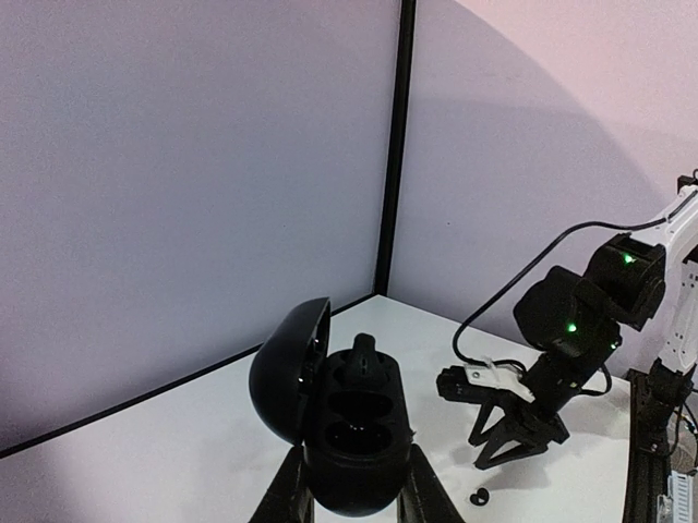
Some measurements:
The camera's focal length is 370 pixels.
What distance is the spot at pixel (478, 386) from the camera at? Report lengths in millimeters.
338 millimeters
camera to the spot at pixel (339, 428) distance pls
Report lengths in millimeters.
79 millimeters
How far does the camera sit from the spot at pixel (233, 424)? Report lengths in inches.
20.6 inches
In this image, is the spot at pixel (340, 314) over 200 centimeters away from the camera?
no
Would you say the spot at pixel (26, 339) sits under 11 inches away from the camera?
no
